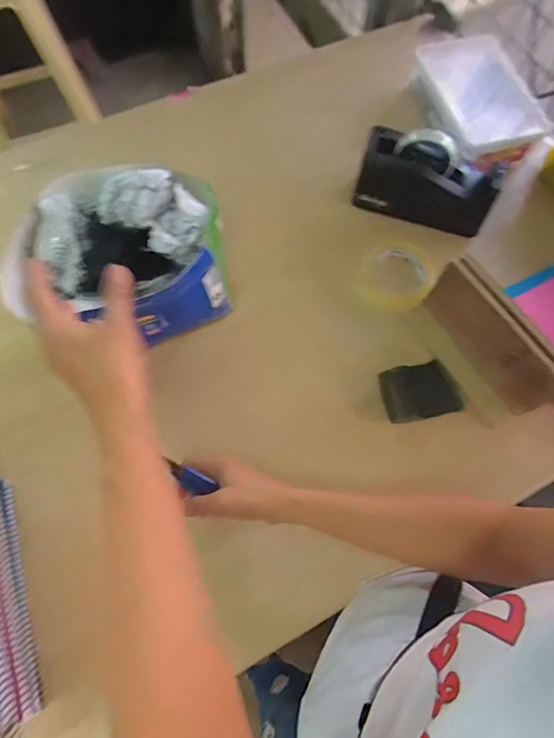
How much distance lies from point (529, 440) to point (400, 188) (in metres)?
0.41

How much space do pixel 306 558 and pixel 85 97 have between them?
196.2 centimetres

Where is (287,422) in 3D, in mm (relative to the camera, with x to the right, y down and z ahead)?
(17, 91, 716)

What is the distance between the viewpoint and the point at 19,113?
65.94 inches

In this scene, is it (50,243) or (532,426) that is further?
(532,426)

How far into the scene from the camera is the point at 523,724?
0.605 ft

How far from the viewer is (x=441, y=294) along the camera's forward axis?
1.819 feet

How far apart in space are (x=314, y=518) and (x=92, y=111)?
6.609 feet

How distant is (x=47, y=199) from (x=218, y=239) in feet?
0.66

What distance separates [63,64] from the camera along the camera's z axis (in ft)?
5.19

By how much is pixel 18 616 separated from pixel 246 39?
2.11 meters

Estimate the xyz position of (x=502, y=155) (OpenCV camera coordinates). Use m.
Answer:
(0.410, -0.389, 0.773)

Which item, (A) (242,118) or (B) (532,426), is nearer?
(B) (532,426)

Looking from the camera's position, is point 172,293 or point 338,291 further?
point 338,291

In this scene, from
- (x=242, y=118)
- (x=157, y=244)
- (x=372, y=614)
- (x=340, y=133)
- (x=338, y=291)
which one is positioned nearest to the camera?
(x=372, y=614)

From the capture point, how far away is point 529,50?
708 millimetres

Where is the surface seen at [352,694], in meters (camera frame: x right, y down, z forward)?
(0.064, 0.276, 0.360)

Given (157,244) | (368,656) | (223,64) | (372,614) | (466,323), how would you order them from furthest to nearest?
1. (223,64)
2. (466,323)
3. (157,244)
4. (372,614)
5. (368,656)

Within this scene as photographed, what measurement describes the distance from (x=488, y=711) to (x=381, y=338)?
44.8 centimetres

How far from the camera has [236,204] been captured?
887 millimetres

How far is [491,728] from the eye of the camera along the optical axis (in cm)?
18.9

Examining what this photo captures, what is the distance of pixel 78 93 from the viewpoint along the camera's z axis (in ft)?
5.53

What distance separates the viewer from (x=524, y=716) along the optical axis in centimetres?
18.6
